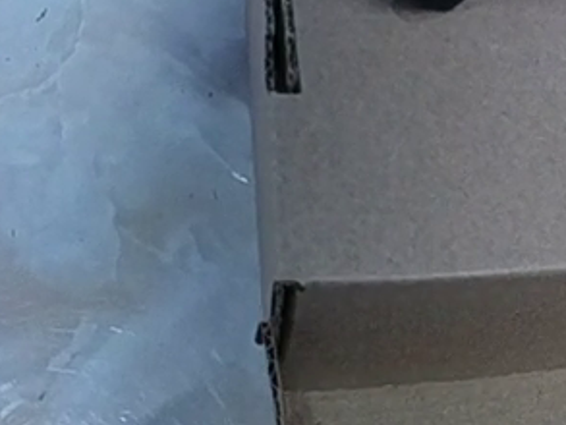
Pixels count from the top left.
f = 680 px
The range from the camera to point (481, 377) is 0.13 metres.
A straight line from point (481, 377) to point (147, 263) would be 0.07 metres long.
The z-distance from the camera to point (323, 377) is 0.12 metres.
